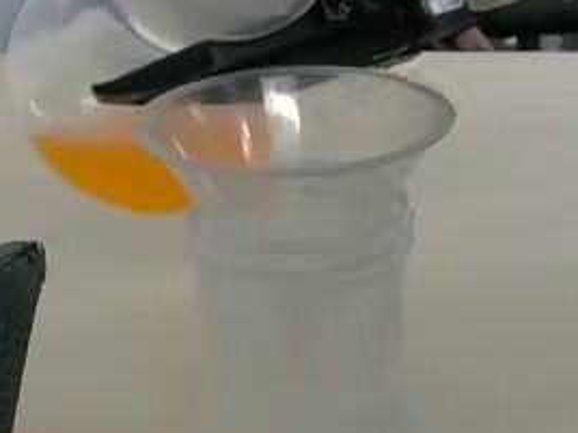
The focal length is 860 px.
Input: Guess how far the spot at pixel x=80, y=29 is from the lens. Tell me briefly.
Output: Close to 20.8 centimeters.
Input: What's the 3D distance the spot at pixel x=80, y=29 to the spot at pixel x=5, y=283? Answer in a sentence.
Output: My estimate is 13.3 centimeters.
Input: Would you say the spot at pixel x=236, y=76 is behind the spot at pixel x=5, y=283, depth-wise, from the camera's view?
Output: yes
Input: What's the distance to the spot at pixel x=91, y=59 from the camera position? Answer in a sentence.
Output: The spot at pixel x=91, y=59 sits about 20.8 centimeters away.
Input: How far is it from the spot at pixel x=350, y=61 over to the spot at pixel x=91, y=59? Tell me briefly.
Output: Approximately 6.3 centimeters.
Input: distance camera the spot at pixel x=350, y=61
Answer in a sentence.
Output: The camera is 19.9 centimeters from the spot at pixel x=350, y=61.
